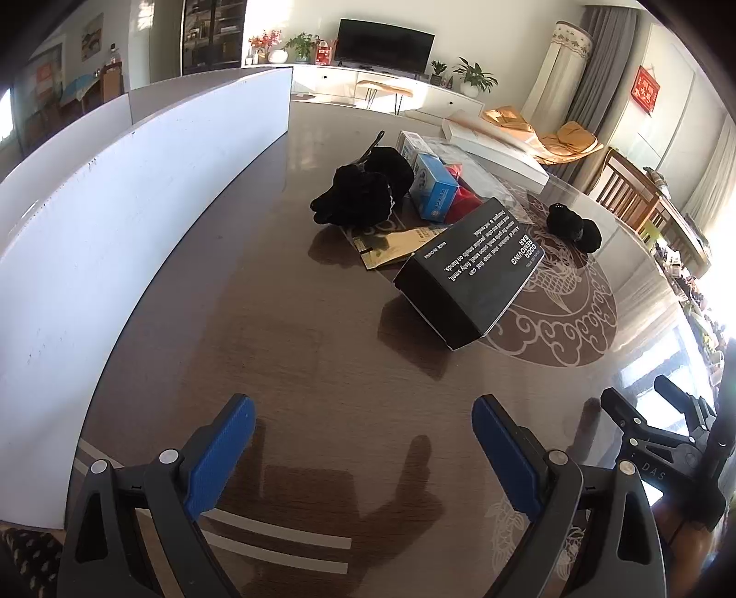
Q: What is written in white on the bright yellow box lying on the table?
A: The box with white writing is black, not bright yellow, and its text appears to describe a bar for removing odors.
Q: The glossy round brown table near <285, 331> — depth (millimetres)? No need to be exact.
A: 157mm.
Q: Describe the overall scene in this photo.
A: A gripper with blue pads on its jaws reaches over a shiny brown table holding a few boxes, packets and black items, with a curved white panel along the left. Behind it is a sunlit living room with potted plants, a white cabinet, an orange-tan lounge chair and grey curtains.
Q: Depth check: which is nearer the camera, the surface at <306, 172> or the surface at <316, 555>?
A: The surface at <316, 555> is nearer.
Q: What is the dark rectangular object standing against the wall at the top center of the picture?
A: It is a flat-screen television.
